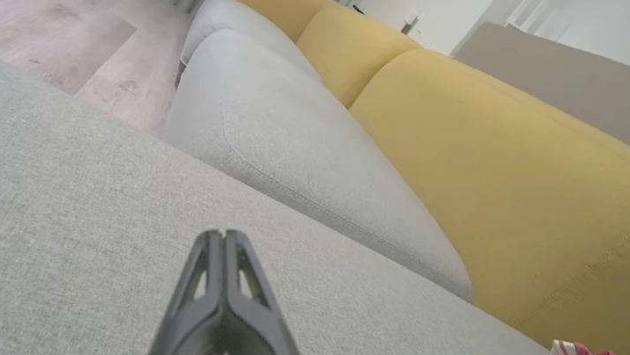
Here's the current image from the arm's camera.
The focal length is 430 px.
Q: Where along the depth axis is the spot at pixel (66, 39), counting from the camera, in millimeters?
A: 1403mm.
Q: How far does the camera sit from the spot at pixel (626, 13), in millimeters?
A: 1717mm.
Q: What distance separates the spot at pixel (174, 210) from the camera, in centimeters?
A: 28.0cm.
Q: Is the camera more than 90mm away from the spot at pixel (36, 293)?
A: Yes.
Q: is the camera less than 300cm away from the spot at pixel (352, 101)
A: Yes.
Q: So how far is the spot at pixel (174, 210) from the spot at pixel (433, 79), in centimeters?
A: 124.6cm.
